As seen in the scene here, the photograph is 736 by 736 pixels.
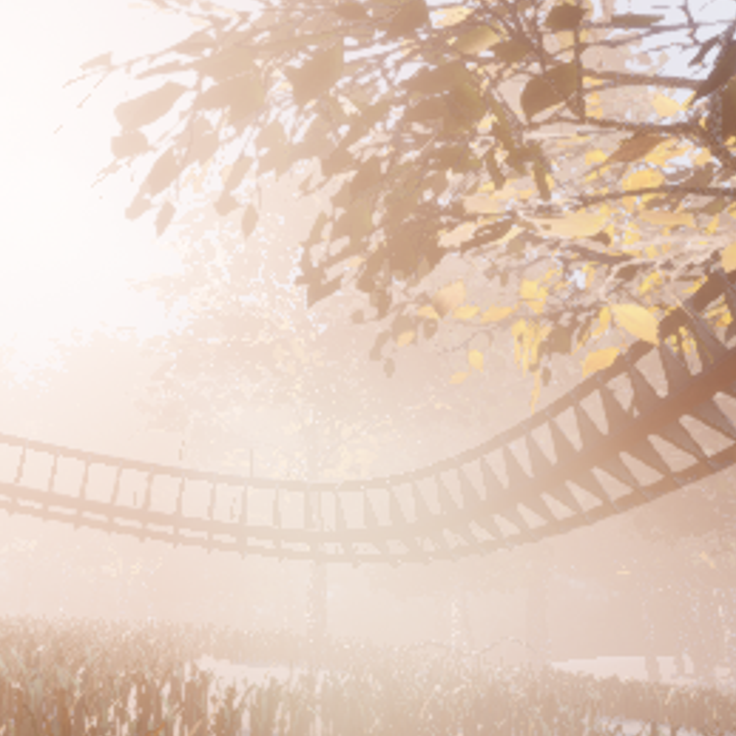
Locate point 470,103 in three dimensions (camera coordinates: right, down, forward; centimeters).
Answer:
(79, -229, 825)

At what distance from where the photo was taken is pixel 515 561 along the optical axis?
53826mm

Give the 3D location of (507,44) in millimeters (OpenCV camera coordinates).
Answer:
(1062, -2712, 8025)

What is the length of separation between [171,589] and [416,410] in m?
30.1

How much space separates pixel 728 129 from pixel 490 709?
10774mm

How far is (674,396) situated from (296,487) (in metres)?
12.5

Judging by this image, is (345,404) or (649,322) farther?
(345,404)

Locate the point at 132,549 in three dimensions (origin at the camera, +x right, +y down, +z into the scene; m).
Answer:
(-20.58, 15.65, 75.47)

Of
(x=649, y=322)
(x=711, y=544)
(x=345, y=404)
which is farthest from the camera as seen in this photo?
(x=711, y=544)

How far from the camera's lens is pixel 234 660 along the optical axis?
119 feet

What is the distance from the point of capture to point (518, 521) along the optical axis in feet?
66.4

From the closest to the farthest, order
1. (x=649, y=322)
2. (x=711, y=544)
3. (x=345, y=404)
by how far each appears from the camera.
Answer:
(x=649, y=322), (x=345, y=404), (x=711, y=544)

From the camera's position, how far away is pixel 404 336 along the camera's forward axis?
16192 mm

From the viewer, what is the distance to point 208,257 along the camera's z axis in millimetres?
44016

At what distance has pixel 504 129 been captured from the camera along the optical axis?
8.80m

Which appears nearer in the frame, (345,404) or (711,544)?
(345,404)

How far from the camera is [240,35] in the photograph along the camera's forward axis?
32.6 ft

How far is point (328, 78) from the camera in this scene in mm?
8484

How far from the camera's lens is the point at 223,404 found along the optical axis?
43149 mm

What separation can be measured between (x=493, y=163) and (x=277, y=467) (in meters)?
43.5

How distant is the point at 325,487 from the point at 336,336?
1634cm

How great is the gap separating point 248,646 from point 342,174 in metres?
31.6
